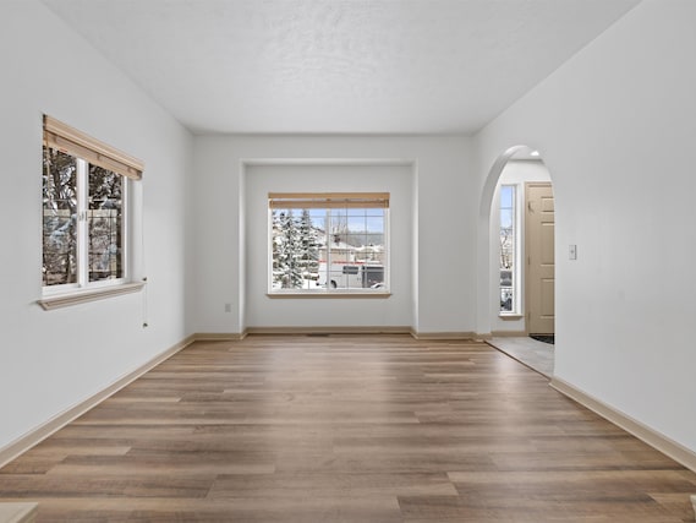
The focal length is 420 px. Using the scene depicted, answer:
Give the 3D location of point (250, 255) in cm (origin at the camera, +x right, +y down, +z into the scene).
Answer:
(-142, -9, 604)

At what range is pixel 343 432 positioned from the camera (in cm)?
267

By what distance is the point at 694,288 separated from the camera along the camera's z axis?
2339 mm

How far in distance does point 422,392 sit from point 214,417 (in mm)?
1656

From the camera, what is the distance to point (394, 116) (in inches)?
190

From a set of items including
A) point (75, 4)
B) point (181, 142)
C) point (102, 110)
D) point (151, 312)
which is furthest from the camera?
point (181, 142)

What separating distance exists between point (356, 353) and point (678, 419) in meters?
3.02

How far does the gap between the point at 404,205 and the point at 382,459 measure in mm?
4348

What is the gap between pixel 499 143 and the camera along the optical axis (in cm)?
484

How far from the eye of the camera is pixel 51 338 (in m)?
2.64

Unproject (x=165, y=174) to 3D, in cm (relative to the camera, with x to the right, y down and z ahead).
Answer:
(-202, -96, 457)

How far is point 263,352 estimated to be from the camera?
4.91m

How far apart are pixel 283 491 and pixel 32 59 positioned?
9.40ft

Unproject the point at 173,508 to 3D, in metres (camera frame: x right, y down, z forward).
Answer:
(-0.79, 1.11, 1.86)

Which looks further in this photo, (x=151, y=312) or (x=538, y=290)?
(x=538, y=290)

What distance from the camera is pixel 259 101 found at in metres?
4.24

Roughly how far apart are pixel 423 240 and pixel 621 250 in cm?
296

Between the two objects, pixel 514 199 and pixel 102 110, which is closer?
pixel 102 110

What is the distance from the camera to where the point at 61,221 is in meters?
2.90

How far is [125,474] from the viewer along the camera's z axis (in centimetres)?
213

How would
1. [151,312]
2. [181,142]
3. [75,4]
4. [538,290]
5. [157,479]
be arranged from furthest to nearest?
[538,290] > [181,142] > [151,312] > [75,4] > [157,479]

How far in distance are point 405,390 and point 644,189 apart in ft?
7.28

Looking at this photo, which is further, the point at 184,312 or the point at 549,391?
the point at 184,312
